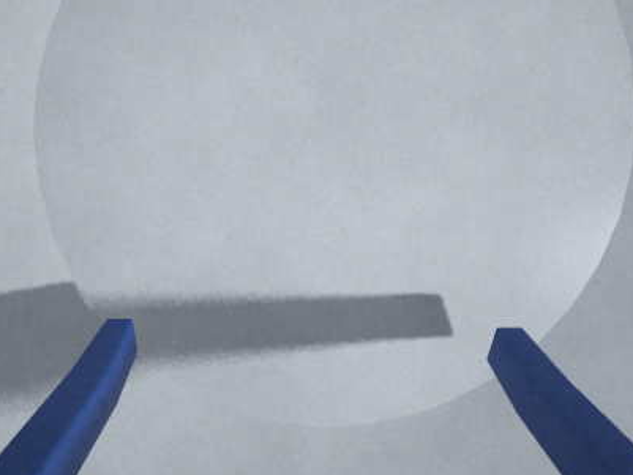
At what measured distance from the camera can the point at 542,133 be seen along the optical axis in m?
0.114

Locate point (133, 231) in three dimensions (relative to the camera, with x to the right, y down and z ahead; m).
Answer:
(-0.048, -0.002, 0.111)

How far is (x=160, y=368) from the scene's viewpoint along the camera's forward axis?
0.388ft

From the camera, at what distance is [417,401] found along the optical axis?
125 mm

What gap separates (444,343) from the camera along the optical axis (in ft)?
0.401

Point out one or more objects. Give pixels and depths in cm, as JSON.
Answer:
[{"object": "plate", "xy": [291, 180], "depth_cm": 11.1}]

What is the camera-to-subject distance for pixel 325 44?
0.347 ft

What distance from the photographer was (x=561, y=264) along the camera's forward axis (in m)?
0.120

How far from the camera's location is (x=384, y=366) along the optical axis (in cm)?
12.2

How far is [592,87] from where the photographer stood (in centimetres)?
11.2

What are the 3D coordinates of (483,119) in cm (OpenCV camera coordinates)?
(4.0, -2.9, 11.2)
